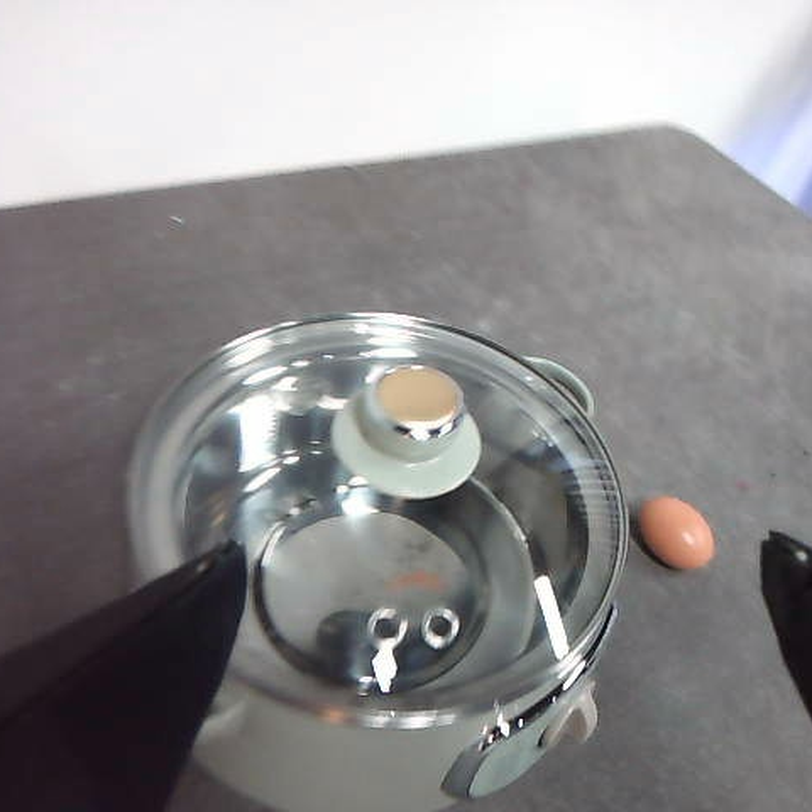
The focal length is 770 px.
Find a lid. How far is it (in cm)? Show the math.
Position in the image: (415, 491)
Edge pixels: (138, 441), (610, 592)
Size in the image = √((610 − 138)² + (592 − 441)²) = 496 px
True size ≈ 23.7 cm
Distance from the camera = focal length × true size ÷ size in the image = 770 × 23.7 ÷ 496 = 36.8 cm
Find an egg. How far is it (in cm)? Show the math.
Position in the image: (679, 537)
Edge pixels: (644, 502), (705, 563)
Size in the image = √((705 − 644)² + (563 − 502)²) = 86 px
True size ≈ 6.0 cm
Distance from the camera = focal length × true size ÷ size in the image = 770 × 6.0 ÷ 86 = 53.7 cm
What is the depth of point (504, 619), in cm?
45.0
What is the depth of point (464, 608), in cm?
46.3
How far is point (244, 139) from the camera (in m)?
0.763
